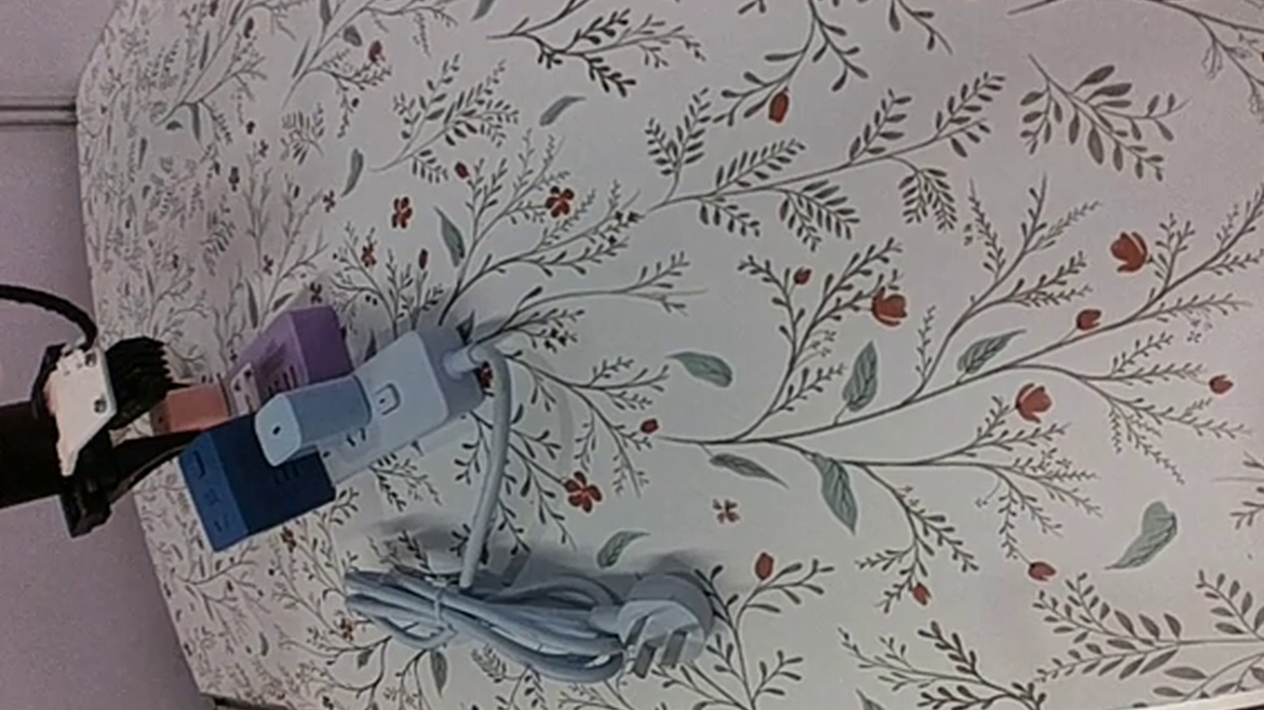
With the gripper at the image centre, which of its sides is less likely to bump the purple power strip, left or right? right
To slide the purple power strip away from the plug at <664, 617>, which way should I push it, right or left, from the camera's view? left
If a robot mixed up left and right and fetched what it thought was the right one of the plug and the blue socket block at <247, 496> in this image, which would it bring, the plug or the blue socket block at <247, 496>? the blue socket block
